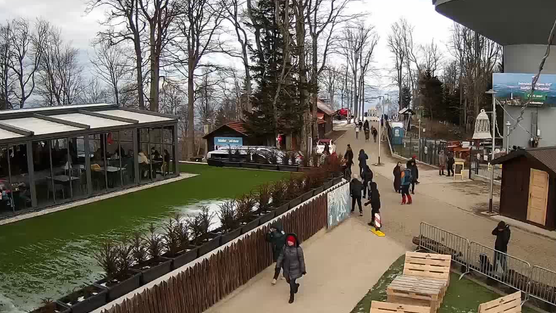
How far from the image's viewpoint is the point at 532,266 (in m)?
10.8

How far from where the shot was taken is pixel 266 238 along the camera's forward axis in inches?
522

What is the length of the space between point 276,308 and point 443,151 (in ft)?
68.3

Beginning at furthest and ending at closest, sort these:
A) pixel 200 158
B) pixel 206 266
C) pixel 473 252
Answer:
1. pixel 200 158
2. pixel 473 252
3. pixel 206 266

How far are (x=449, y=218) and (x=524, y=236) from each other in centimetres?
293

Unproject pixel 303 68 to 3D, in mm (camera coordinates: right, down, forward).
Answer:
(1905, -6400, 35215)

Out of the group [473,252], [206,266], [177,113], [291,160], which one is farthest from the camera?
[177,113]

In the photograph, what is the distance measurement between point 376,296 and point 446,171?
19400 millimetres

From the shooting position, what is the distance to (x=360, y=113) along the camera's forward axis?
76176 mm

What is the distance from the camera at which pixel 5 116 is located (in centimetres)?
2039

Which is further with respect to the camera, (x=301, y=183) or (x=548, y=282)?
(x=301, y=183)

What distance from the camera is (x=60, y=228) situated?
15.1 m

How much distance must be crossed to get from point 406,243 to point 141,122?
1248 centimetres

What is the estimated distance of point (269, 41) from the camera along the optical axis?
119 feet

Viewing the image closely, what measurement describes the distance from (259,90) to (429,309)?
27148mm

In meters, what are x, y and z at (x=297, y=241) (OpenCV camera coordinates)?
(0.50, 2.11, 12.25)

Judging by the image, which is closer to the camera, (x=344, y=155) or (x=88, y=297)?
(x=88, y=297)

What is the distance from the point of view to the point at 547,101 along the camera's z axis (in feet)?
112

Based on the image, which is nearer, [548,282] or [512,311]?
[512,311]

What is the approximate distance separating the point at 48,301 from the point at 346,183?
12.6 metres

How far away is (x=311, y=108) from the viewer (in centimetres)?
3985

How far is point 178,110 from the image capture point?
261 ft

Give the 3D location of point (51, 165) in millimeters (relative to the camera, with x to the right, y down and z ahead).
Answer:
(-7844, 289, 17796)
